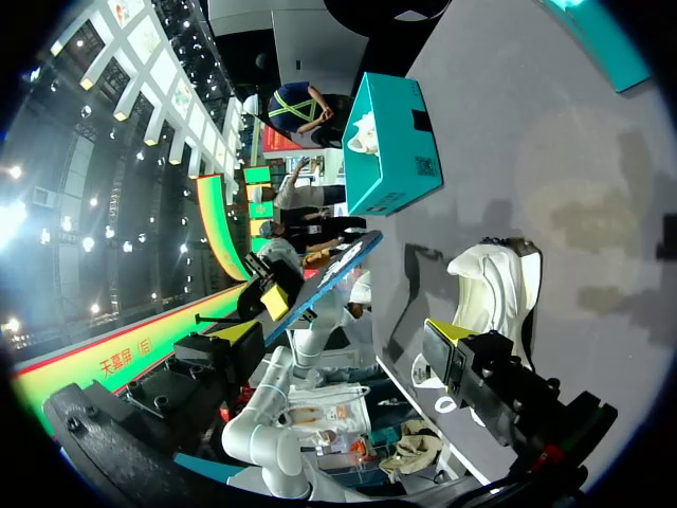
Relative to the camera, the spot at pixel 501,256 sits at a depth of 21 cm.
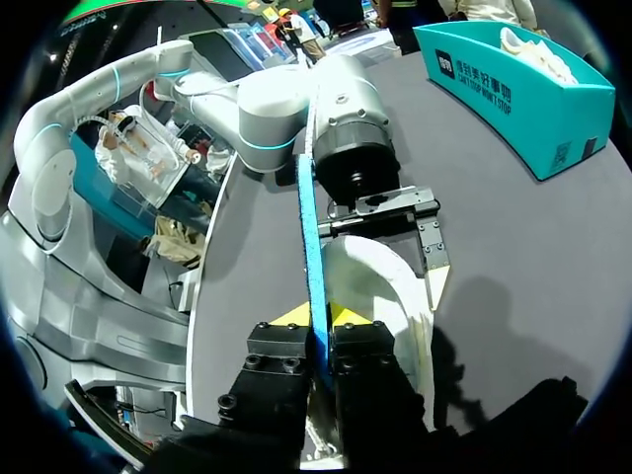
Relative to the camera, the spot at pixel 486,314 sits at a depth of 14 cm.
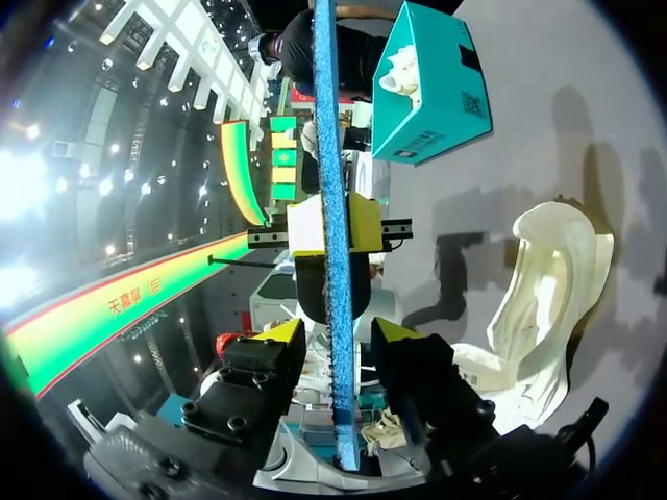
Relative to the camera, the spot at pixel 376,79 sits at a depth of 57 cm.
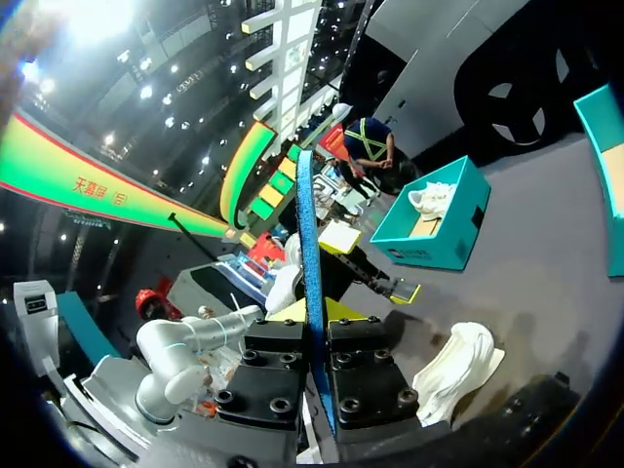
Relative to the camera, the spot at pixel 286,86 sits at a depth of 612 cm.
